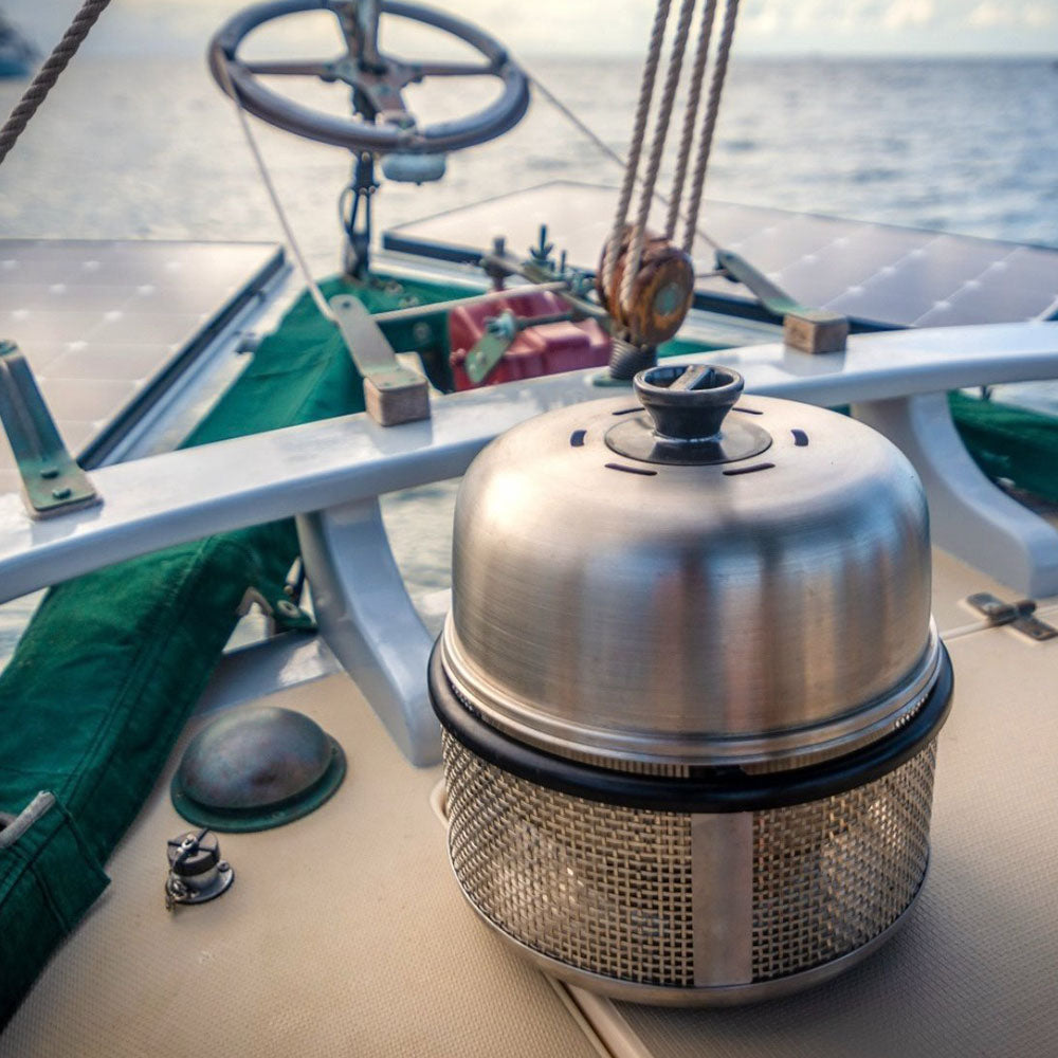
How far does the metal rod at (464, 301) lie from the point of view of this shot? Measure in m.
2.1 m

